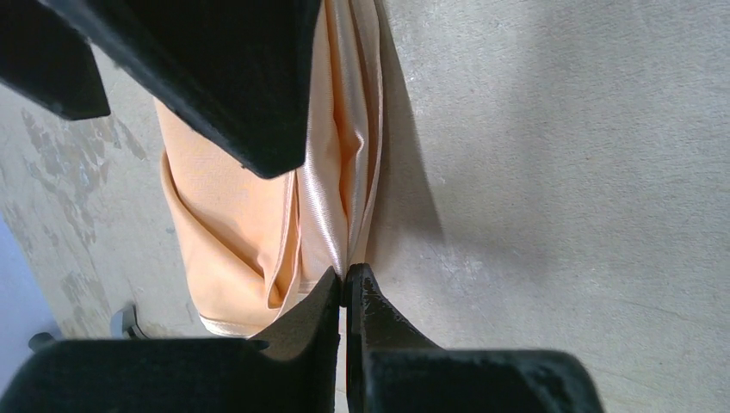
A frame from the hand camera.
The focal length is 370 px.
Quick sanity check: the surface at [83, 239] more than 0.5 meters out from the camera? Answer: no
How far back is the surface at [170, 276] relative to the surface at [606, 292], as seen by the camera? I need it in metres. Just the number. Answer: 0.149
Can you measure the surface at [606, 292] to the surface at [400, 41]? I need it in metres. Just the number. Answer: 0.120
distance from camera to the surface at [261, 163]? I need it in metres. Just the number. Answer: 0.070
